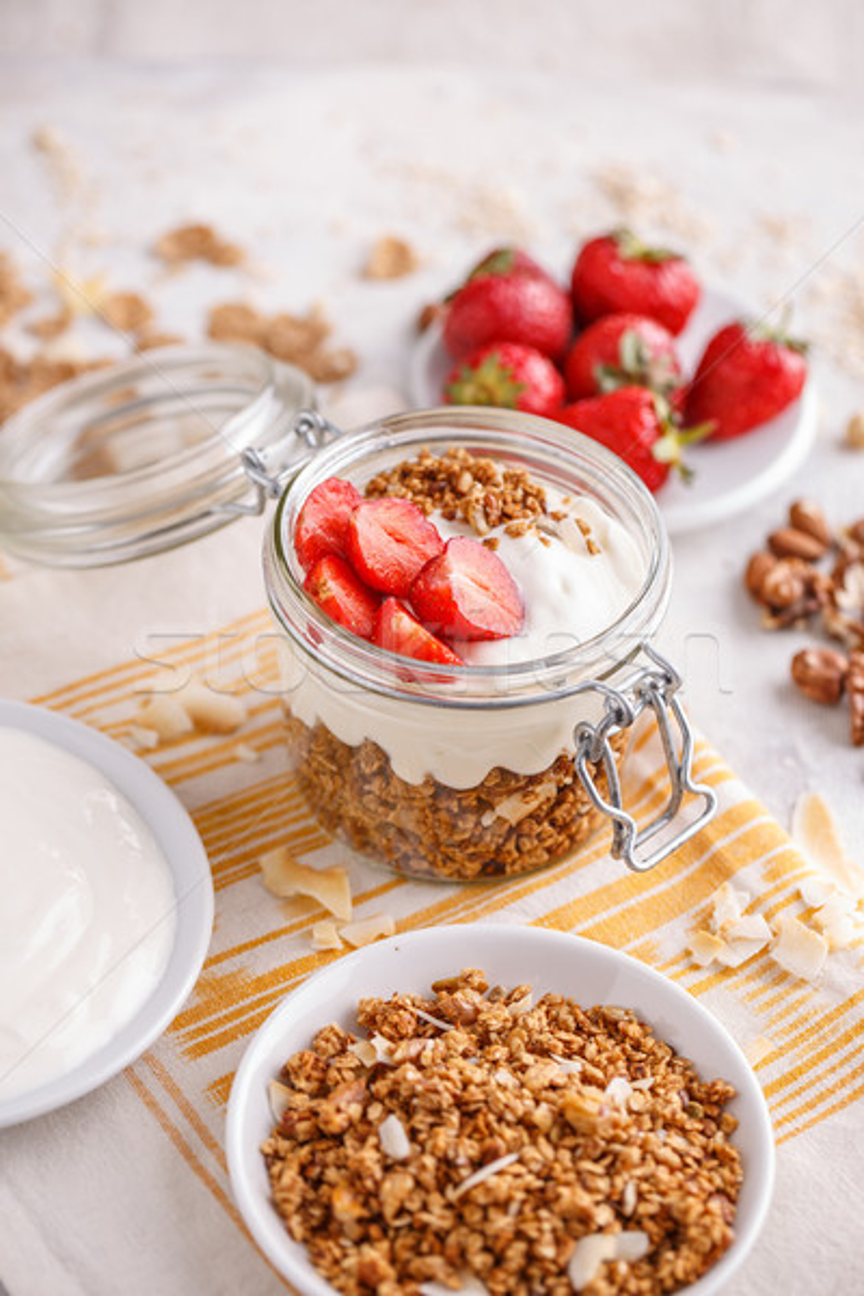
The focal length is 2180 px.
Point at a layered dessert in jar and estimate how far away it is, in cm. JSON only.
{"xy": [461, 636], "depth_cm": 51.4}
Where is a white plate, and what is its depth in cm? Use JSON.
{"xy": [711, 465], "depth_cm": 66.7}
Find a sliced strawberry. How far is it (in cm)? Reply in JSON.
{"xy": [467, 592], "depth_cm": 51.3}
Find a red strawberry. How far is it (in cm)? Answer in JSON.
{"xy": [633, 430], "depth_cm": 62.9}
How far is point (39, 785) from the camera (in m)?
0.544
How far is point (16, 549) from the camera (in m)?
0.614
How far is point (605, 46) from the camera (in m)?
0.941
